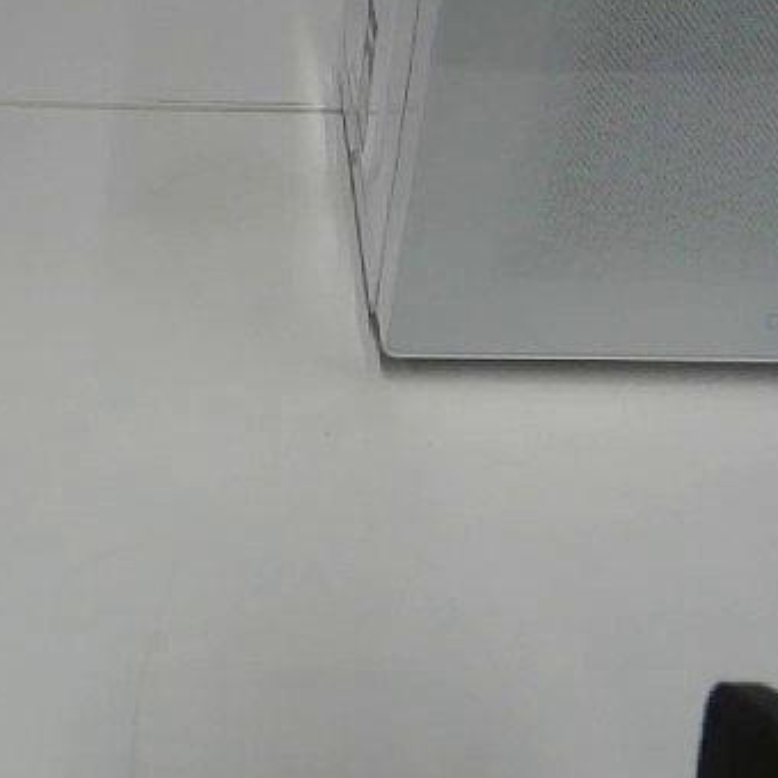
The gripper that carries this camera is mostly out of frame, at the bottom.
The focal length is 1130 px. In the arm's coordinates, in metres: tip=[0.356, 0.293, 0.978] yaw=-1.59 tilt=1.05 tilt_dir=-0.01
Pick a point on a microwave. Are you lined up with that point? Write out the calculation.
Microwave: pixel (607, 168)
Going straight down, the gripper lands: below the image
Offset right in the image ≈ 0.147 m
Offset up in the image ≈ 0.324 m
Image right, in the arm's axes = (cos(yaw), sin(yaw)) = (cos(-1.59), sin(-1.59)) = (-0.019, -1.000)
Image up, in the arm's axes = (-sin(yaw), cos(yaw)) = (1.000, -0.019)
Move = offset right · image right + offset up · image up = 0.147 · (-0.019, -1.000) + 0.324 · (1.000, -0.019) = (0.321, -0.153) m
New position = tip + move = (0.356, 0.293) + (0.321, -0.153) = (0.677, 0.140) m
Distance to move = √(0.321² + (-0.153)²) = 0.356 m
Lined up (within 0.02 m)? 0.356 ≥ 0.02, so no
